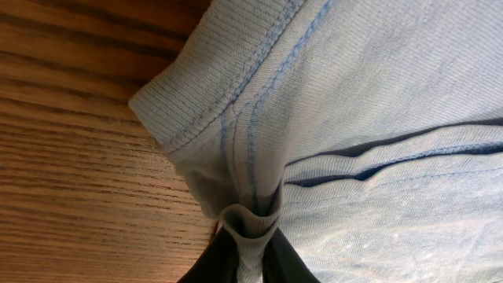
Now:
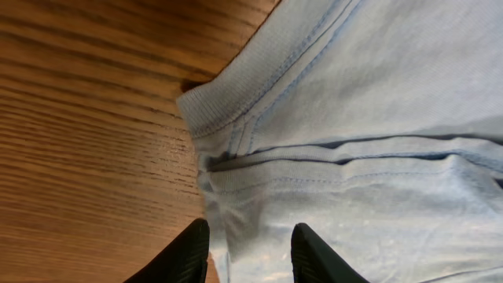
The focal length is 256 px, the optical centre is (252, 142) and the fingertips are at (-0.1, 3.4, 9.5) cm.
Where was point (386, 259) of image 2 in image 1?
[422, 273]
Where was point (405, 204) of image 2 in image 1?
[444, 207]
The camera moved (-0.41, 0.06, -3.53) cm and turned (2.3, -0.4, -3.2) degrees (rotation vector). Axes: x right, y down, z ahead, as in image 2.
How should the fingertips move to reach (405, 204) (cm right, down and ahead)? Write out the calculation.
Same point in image 1: (444, 207)
Lens distortion: small
Corrected for the turn = (444, 207) rotated by (-2.3, 0.4, 3.2) degrees = (445, 229)
Shift in x = 445 - 405 = 40 px
Pixels from centre = 445 - 252 = 193 px
Depth = (focal length * move right - pixels from centre * move ahead) / shift = (256 * (-0.41) - 193 * (-3.53)) / 40 = (-104.96 - (-681.29)) / 40 = 576.33 / 40 = 14.4 cm
Right of the camera = (x - centre x) * depth / focal length = (405 - 252) * 14.4 / 256 = 8.6 cm
Down from the camera = (y - centre y) * depth / focal length = (204 - 142) * 14.4 / 256 = 3.5 cm
From the fingertips = (right, down, depth) - fingertips = (8.6, 3.5, 14.4) - (-0.1, 3.4, 9.5) = (8.7, 0.1, 4.9) cm
Is that point where the fingertips would close? no
